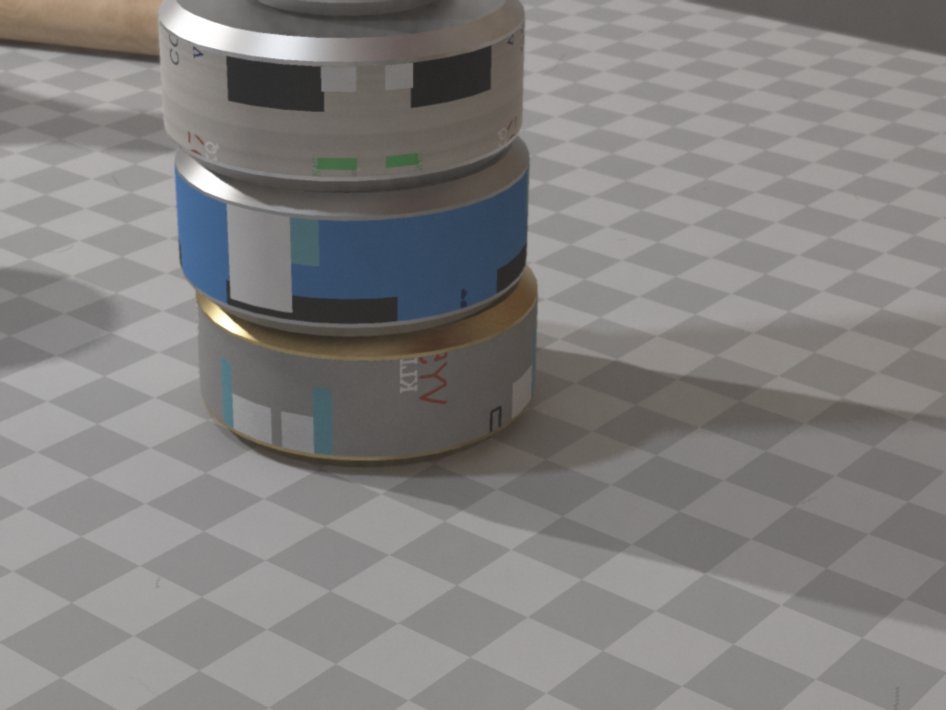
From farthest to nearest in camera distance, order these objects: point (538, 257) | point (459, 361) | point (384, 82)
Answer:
point (538, 257) > point (459, 361) > point (384, 82)

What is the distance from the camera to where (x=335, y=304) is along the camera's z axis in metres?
0.433

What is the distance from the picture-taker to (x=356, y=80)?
1.349 feet

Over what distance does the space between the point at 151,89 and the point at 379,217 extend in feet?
1.043

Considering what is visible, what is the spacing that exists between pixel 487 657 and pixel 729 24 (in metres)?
0.481

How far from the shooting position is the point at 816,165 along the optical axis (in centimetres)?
65.4

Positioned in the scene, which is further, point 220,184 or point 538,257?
point 538,257

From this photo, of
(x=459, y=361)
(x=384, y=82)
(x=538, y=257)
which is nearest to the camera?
(x=384, y=82)

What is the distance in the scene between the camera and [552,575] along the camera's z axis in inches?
16.35

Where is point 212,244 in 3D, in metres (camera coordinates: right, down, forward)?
(-0.060, -0.025, 0.441)

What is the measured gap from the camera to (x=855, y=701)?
0.375 m

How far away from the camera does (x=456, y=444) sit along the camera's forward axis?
1.502 ft

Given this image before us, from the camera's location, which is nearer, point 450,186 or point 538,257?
point 450,186

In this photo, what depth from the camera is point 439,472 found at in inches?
17.94

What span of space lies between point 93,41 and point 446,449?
35.7 centimetres

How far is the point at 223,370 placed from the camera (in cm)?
46.0

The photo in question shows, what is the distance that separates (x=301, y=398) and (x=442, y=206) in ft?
0.188

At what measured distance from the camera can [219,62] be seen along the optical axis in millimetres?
417

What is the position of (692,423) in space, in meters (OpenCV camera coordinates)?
(0.055, 0.017, 0.480)

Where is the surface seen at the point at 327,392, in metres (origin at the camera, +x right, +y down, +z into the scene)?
(-0.034, 0.009, 0.445)

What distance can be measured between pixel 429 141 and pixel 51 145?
0.275 metres

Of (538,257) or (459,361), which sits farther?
(538,257)

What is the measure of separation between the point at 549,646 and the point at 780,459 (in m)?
0.100
